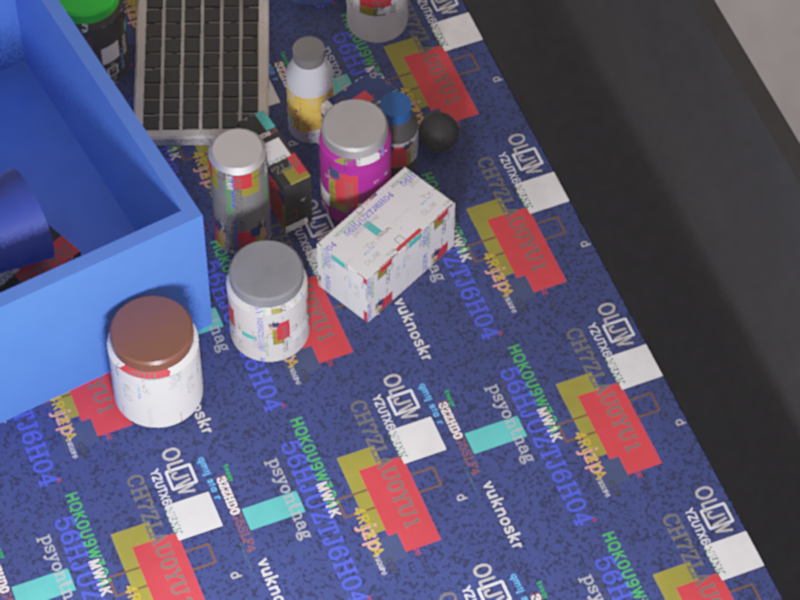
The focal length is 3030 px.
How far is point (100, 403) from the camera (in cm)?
274.9
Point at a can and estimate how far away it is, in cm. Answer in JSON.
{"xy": [239, 189], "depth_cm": 275.2}
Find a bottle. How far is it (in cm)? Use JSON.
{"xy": [401, 131], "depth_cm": 284.3}
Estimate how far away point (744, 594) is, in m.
2.64
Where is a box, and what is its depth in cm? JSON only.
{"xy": [283, 175], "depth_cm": 280.6}
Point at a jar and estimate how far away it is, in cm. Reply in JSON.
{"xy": [353, 156], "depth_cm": 277.1}
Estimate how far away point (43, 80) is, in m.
2.94
